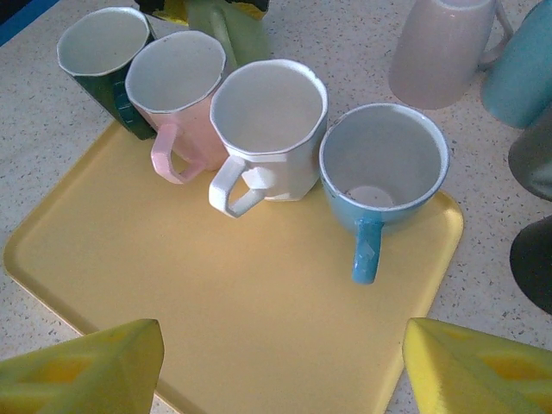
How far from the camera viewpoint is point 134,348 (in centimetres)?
7.7

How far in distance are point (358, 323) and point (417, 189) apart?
118 mm

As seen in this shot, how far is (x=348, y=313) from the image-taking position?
281 millimetres

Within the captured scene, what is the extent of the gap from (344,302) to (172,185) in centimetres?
20.8

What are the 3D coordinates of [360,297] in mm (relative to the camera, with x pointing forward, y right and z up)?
(285, 70, -73)

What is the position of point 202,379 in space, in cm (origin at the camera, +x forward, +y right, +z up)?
(27.4, -6.1, -13.8)

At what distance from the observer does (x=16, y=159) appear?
400 millimetres

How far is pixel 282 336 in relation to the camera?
280 millimetres

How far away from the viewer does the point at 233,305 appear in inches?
11.64

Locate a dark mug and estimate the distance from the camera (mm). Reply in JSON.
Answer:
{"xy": [99, 47], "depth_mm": 307}

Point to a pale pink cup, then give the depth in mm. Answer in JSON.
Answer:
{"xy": [440, 47], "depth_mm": 292}

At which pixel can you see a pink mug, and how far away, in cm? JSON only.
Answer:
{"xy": [177, 82], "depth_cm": 28.6}

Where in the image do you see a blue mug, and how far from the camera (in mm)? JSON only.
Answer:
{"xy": [384, 164], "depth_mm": 274}

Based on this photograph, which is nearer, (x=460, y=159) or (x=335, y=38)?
(x=460, y=159)

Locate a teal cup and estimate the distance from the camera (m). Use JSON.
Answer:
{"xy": [526, 70], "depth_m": 0.289}

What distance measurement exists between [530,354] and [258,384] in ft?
0.776

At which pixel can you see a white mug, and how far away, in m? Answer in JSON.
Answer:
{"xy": [267, 121], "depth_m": 0.273}

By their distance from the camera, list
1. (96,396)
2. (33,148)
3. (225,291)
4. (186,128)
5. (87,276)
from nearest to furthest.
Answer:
(96,396) → (186,128) → (225,291) → (87,276) → (33,148)

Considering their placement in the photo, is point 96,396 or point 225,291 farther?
point 225,291

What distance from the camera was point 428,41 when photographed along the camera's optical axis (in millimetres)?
294

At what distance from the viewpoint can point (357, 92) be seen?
374mm

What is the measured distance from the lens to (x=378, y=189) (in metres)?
0.309

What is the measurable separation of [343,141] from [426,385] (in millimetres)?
191
